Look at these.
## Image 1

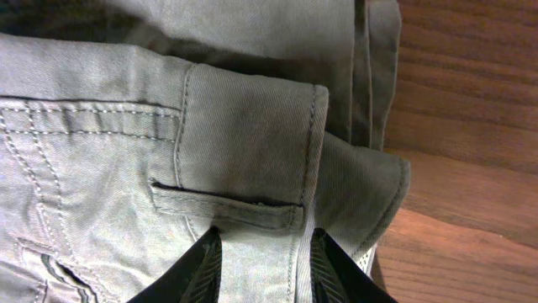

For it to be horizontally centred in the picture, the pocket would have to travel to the right.
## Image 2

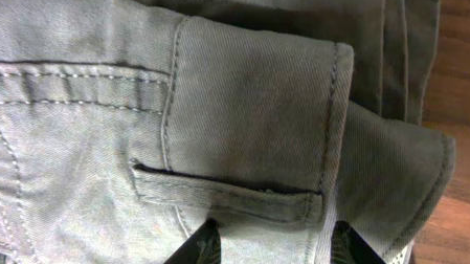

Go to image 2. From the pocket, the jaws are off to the right as seen in the photo.
